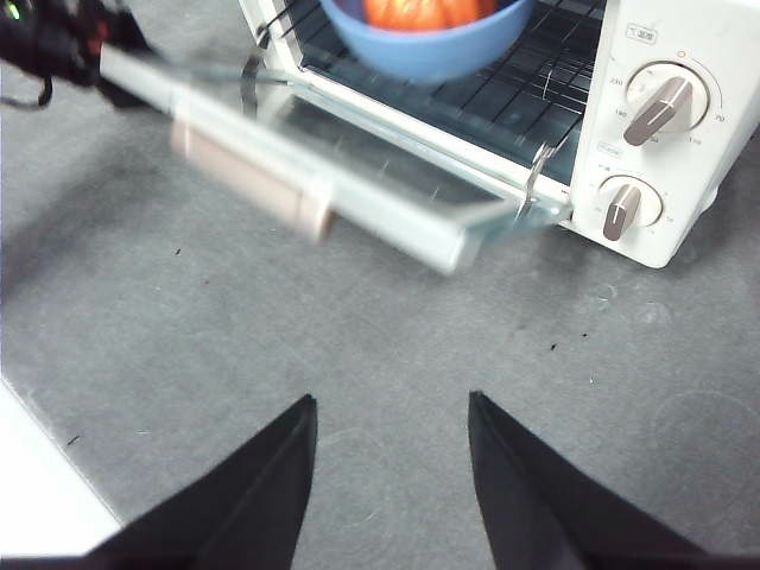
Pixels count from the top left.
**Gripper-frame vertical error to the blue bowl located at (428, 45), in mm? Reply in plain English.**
In the tool frame, the vertical correction needed to align with the blue bowl located at (428, 45) is 86 millimetres up.

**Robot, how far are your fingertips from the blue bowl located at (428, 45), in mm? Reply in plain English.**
The gap from the gripper tips to the blue bowl located at (428, 45) is around 215 millimetres.

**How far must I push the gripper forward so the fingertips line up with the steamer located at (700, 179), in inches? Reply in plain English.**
To be level with the steamer located at (700, 179), the gripper must still advance 6.4 inches.

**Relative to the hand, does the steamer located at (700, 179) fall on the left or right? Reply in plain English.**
To center on the steamer located at (700, 179), the arm must translate right.

